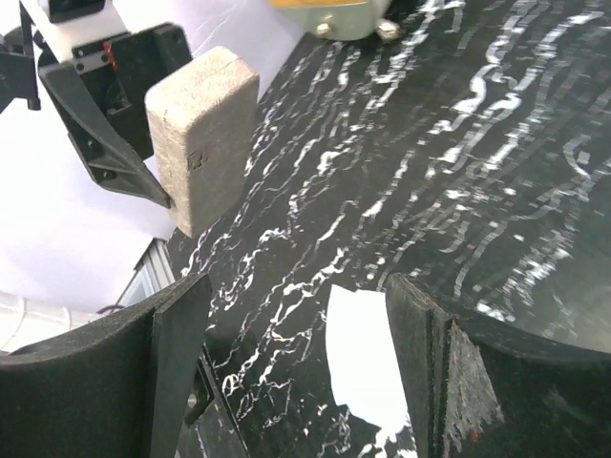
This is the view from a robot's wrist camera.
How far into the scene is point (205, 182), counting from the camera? 27.2 centimetres.
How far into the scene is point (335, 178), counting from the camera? 53.1 centimetres.
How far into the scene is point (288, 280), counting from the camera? 53.1 centimetres.
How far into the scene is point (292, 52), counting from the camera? 70.3 centimetres.
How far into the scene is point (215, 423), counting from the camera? 54.4 centimetres.
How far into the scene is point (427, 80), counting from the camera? 47.6 centimetres.
